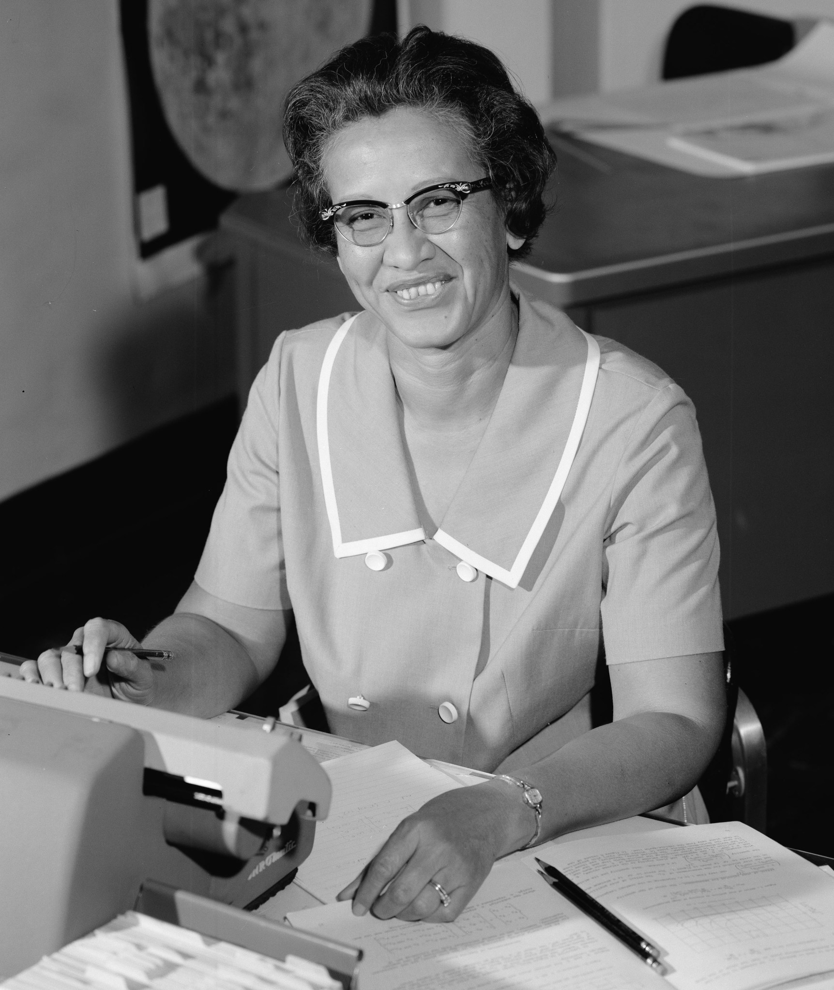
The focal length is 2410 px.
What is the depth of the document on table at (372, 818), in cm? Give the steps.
Opposite edges: (295, 880), (424, 762)
Real size parallel to the image plane ~ 12.5 cm
Size in pixels = sqrt((424 - 295)**2 + (880 - 762)**2) = 175 px
Distance = focal length * real size / size in pixels = 2410 * 12.5 / 175 = 172.1 cm
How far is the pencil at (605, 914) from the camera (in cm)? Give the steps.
Opposite edges: (534, 859), (666, 967)
Real size parallel to the image plane ~ 11.3 cm
Size in pixels = sqrt((666 - 534)**2 + (967 - 859)**2) = 171 px
Distance = focal length * real size / size in pixels = 2410 * 11.3 / 171 = 159.3 cm
